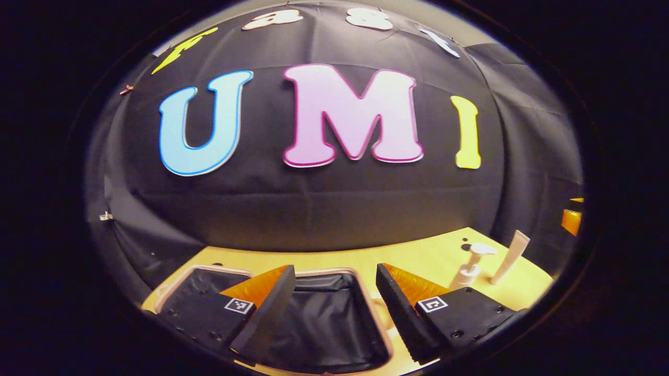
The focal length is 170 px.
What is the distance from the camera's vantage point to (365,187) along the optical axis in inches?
16.64

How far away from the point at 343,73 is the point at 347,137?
200 mm

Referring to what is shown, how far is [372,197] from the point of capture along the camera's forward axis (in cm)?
43.5

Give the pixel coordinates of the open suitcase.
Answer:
[335,324]

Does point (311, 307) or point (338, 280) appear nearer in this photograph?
point (311, 307)

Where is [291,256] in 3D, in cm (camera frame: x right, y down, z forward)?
(-15.4, 24.3, 51.0)

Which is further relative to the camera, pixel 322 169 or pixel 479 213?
pixel 479 213

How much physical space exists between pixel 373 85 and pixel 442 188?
0.387 m

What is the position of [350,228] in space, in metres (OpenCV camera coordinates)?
(0.037, 0.122, 0.473)

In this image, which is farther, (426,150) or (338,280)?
(426,150)

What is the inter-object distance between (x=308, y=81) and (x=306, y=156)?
21.9 cm

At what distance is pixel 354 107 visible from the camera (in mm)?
353

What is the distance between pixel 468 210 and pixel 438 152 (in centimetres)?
30.7

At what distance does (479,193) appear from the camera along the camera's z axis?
1.596ft

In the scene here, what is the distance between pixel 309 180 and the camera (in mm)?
402

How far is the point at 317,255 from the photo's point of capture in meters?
0.513

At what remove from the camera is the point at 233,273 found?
32.5 centimetres

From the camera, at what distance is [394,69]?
33.8 centimetres
